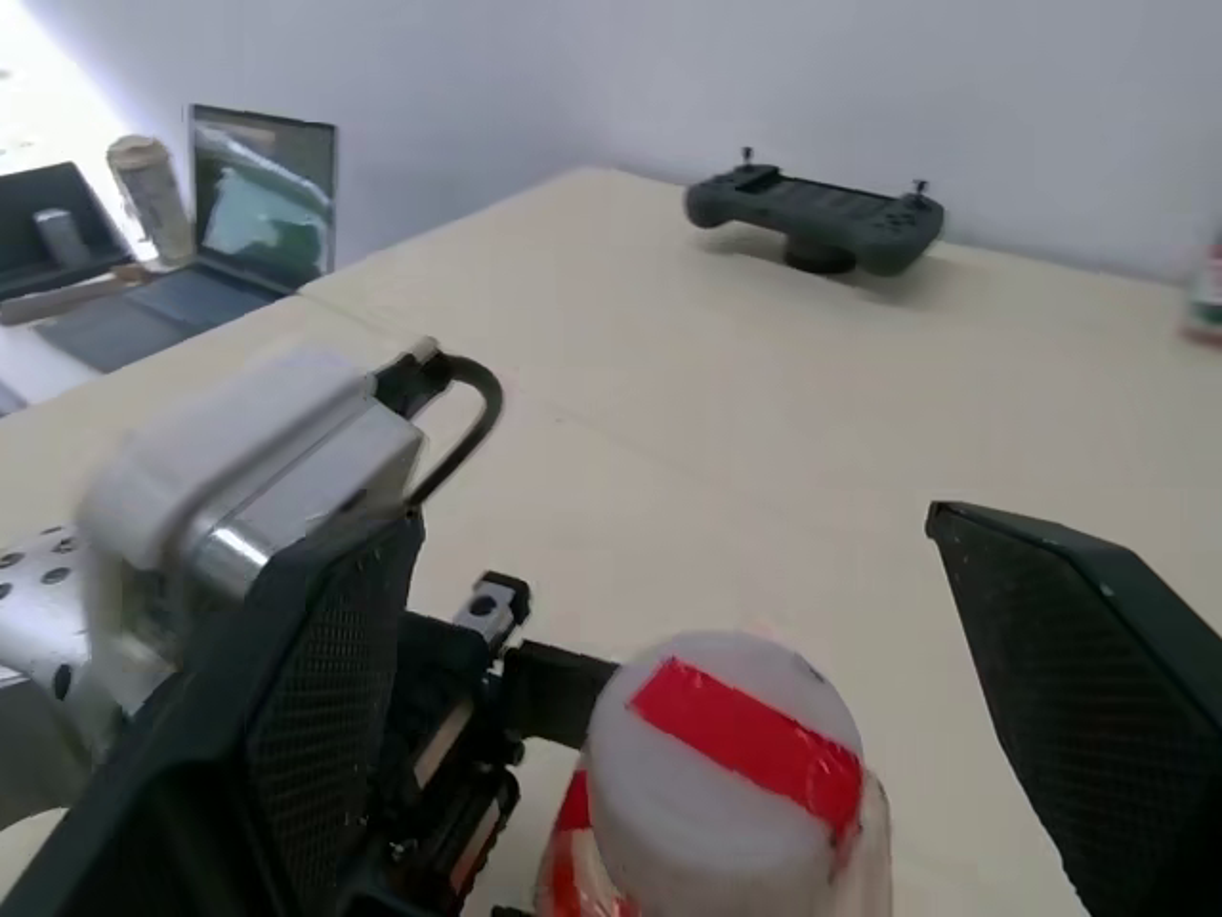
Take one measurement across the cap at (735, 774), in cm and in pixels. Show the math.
True span ≈ 3.8 cm
Endpoints: (589, 774), (862, 774)
Span in pixels = 862 − 589 = 273 px
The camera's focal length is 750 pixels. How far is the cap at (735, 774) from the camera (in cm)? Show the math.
Depth = focal length × true span / span in pixels = 750 × 3.8 / 273 = 10.4 cm
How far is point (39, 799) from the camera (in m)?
0.179
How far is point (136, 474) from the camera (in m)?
0.110
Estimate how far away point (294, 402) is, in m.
0.122
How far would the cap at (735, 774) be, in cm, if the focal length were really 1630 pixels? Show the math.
Depth = focal length × true span / span in pixels = 1630 × 3.8 / 273 = 22.7 cm
